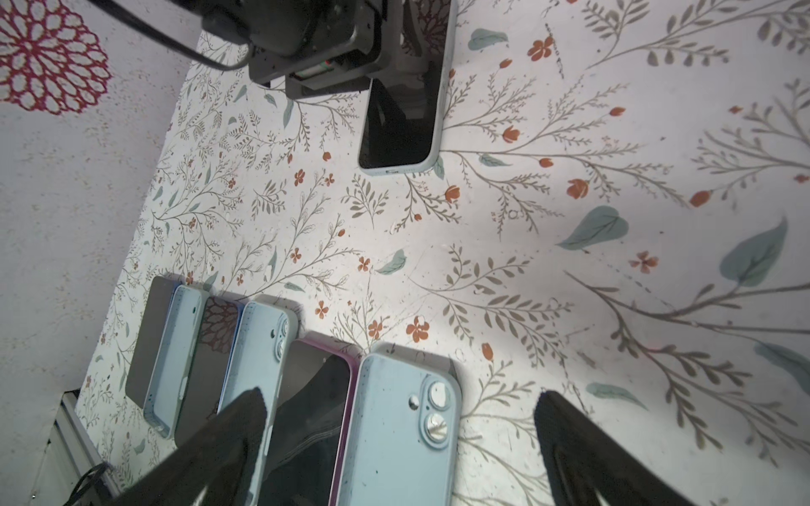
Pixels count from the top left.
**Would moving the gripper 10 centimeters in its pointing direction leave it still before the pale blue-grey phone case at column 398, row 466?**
no

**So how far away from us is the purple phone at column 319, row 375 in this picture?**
21.9 centimeters

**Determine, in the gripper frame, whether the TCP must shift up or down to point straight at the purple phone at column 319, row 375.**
down

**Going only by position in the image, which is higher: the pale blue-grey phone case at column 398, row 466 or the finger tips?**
the finger tips

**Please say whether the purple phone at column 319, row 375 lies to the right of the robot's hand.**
no

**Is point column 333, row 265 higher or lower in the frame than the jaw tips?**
higher

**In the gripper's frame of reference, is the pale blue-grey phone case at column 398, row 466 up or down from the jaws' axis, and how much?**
11.6 centimeters down

